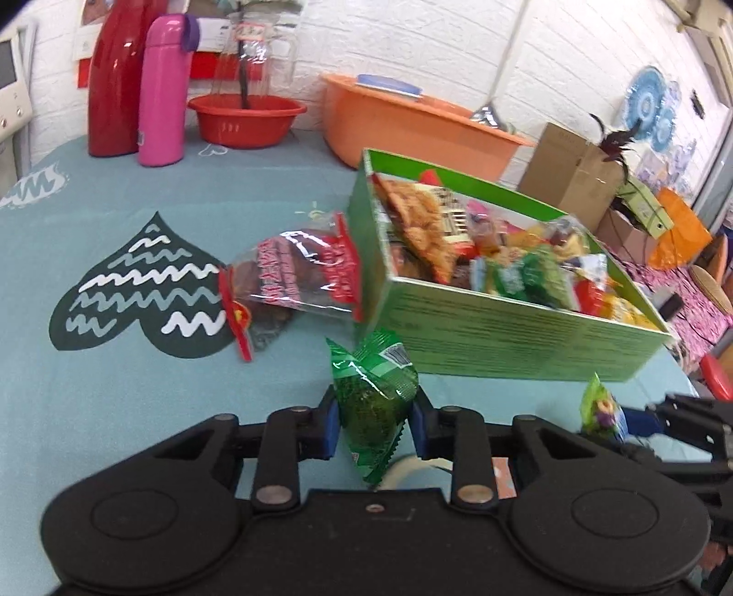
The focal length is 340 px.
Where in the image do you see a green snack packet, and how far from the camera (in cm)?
(374,390), 12.1 cm

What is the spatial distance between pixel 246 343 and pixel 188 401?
0.05 m

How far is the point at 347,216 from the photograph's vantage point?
0.33m

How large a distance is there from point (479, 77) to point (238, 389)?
2.438 feet

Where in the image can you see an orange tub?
[412, 129]

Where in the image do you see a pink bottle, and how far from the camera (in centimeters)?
(163, 92), 26.9 centimeters

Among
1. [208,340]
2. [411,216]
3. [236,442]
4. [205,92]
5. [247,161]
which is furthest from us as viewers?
[205,92]

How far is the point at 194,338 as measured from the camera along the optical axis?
7.11 inches

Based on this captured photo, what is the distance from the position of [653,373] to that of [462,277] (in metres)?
0.29

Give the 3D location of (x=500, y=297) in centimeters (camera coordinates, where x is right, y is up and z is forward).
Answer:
(6.5, 0.9, 16.9)

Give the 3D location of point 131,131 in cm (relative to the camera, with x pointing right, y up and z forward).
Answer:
(-33.2, 24.8, 32.5)

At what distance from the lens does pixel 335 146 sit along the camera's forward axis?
44.3cm

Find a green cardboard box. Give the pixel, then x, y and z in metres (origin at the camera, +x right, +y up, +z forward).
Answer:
(504, 339), at (0.076, -0.015, 0.192)

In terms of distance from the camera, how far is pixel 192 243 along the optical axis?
0.24 m

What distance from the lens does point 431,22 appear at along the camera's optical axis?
1.518 feet

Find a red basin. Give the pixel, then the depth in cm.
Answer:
(245,119), 37.1 cm

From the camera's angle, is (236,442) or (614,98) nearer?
(236,442)

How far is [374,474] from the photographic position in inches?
5.29

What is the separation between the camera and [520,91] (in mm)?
620

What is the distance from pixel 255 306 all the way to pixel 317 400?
6.0 centimetres

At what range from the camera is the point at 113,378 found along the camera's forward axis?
0.14 meters

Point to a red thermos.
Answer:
[119,78]

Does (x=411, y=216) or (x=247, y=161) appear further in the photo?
(x=247, y=161)
